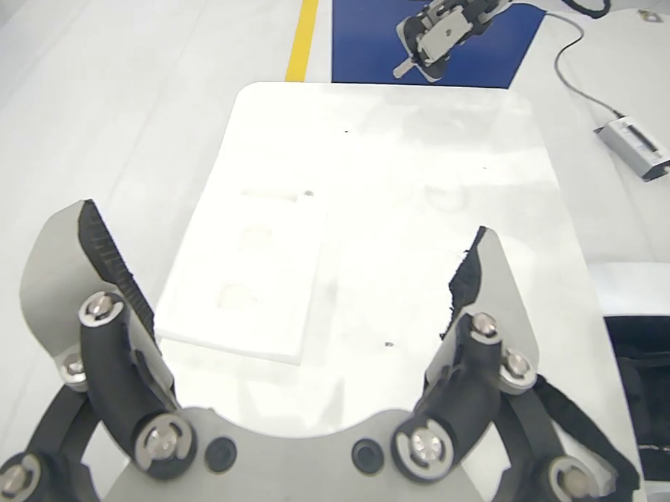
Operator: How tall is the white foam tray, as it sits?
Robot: The white foam tray rises 0.041 m from the table.
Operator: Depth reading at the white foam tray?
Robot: The white foam tray lies at roughly 0.480 m from the camera.
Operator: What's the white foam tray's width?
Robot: Edge to edge, the white foam tray spans 0.200 m.
